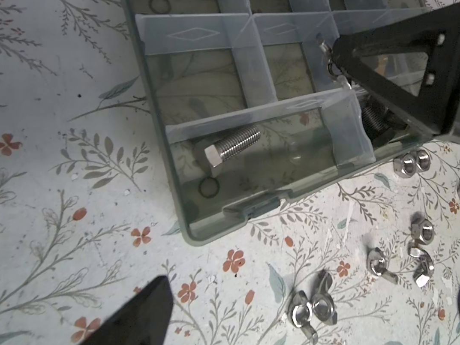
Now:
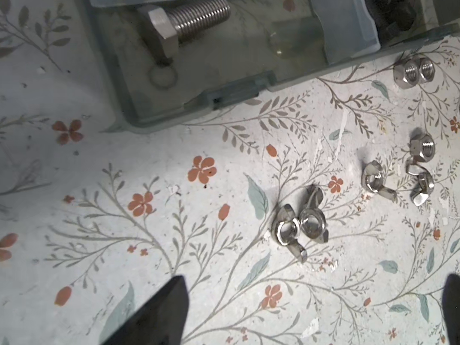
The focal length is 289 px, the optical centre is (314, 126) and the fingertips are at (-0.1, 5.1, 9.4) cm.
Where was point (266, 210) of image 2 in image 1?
[283, 294]
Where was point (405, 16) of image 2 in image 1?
[400, 122]
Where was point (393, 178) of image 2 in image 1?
[396, 260]
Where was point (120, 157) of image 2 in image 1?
[175, 254]
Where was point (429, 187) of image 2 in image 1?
[430, 268]
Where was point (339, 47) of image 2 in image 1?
[344, 153]
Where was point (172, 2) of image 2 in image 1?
[219, 133]
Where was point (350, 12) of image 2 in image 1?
[351, 131]
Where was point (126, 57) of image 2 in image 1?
[184, 175]
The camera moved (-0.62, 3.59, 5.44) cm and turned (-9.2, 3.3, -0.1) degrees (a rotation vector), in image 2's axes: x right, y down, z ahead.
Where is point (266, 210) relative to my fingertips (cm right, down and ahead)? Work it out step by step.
Match in image 1: (283, 294)
Lens distortion: small, but non-square pixels can throw off triangulation
Depth ≈ 20.2 cm
Right of the camera ≈ -3.4 cm
Down from the camera ≈ 5.5 cm
From the fingertips = (right, down, depth) - fingertips = (-3.4, 5.5, 20.2) - (-0.1, 5.1, 9.4) = (-3.3, 0.4, 10.8) cm
Is that point where the fingertips would close? no
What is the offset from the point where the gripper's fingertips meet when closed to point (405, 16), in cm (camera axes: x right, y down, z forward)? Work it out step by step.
Match in image 1: (400, 122)
Lens distortion: small, but non-square pixels can throw off triangulation
Depth ≈ 26.1 cm
Right of the camera ≈ 8.2 cm
Down from the camera ≈ -9.3 cm
From the fingertips = (right, down, depth) - fingertips = (8.2, -9.3, 26.1) - (-0.1, 5.1, 9.4) = (8.3, -14.4, 16.7) cm
Is that point where the fingertips would close? no
